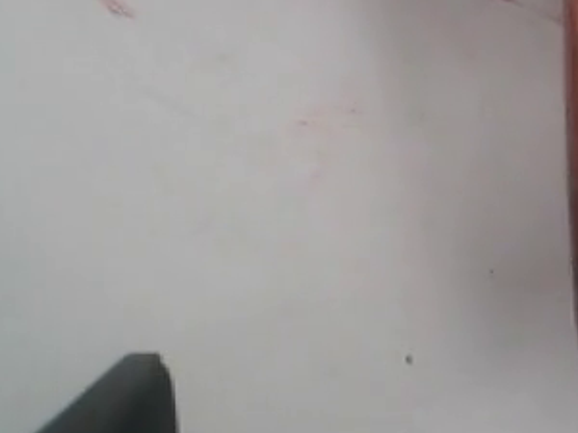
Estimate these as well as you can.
* **straight-line distance the surface at column 513, row 229 to the surface at column 29, row 349 (cm):** 13.9
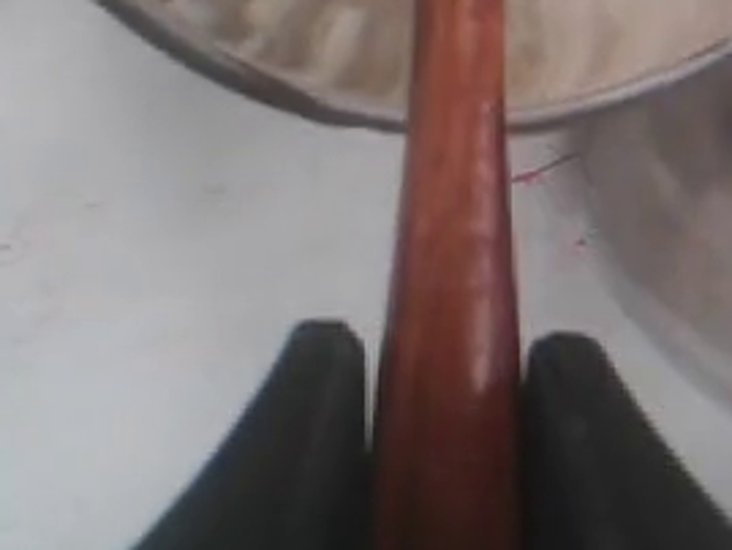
* **straight-line distance the surface at column 719, row 77 to the reddish-brown wooden spoon @ column 455, row 50 (cm):** 12.1
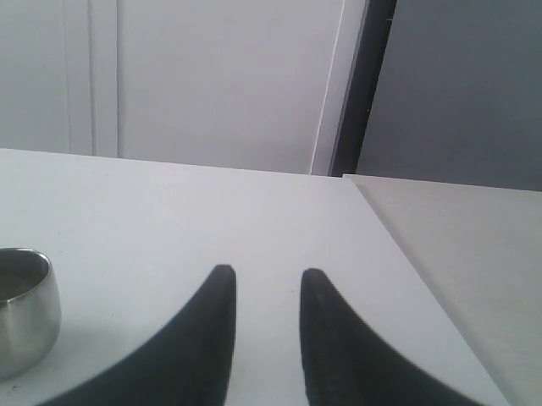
* **straight-line distance the surface at column 252, row 177 to the cup @ column 25, row 315 (cm):** 48.5
